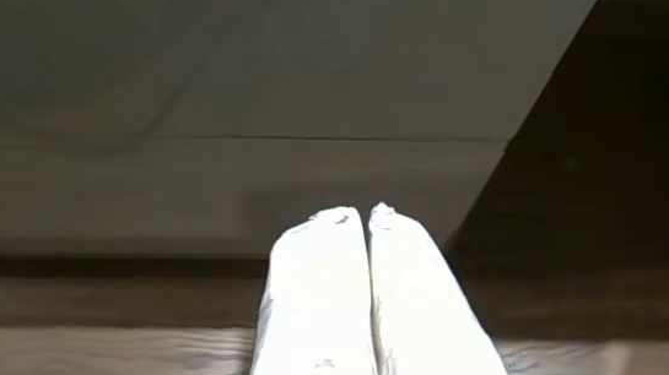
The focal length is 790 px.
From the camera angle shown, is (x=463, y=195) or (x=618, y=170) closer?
(x=463, y=195)

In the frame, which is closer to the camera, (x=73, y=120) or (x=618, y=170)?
(x=73, y=120)

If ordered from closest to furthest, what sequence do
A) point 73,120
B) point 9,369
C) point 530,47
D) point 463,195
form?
point 530,47 → point 73,120 → point 463,195 → point 9,369

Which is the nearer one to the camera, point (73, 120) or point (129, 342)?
point (73, 120)

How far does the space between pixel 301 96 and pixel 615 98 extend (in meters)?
0.610

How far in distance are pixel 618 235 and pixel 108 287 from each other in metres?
0.595

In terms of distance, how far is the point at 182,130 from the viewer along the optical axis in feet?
1.940

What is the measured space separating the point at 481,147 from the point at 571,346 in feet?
1.229

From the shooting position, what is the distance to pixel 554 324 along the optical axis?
894mm

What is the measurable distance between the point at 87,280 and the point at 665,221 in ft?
2.230

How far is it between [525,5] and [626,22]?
0.694 metres

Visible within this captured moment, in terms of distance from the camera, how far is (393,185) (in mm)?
683

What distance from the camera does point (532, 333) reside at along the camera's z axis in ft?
2.915

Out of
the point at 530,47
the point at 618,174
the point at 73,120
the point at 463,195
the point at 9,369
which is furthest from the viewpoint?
the point at 618,174

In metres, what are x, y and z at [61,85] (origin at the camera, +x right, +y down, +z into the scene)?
(-0.186, -0.069, 0.546)

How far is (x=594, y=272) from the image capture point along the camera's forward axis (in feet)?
3.027

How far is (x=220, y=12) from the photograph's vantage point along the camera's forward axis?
1.580ft

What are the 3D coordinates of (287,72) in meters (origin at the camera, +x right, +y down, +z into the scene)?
(-0.030, -0.073, 0.532)

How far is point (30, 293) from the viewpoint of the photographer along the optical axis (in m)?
0.879

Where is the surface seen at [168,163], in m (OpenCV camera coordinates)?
(-0.133, -0.018, 0.640)

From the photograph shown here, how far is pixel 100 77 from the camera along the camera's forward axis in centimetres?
53.8

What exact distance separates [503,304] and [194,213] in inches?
15.13

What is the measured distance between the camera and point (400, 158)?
2.076ft
